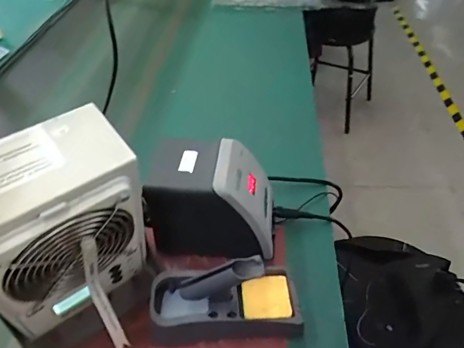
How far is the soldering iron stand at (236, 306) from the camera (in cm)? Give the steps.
Opposite edges: (149, 304), (296, 294)
True span ≈ 16.3 cm
Span in pixels = √((296 - 149)² + (304 - 294)²) = 147 px
Focal length ≈ 410 px
Distance from the camera = focal length · true span / span in pixels = 410 · 16.3 / 147 = 45.5 cm
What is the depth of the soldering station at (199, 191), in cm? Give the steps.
Opposite edges: (142, 194), (272, 194)
True span ≈ 16.6 cm
Span in pixels = 272 - 142 = 130 px
Distance from the camera = focal length · true span / span in pixels = 410 · 16.6 / 130 = 52.4 cm
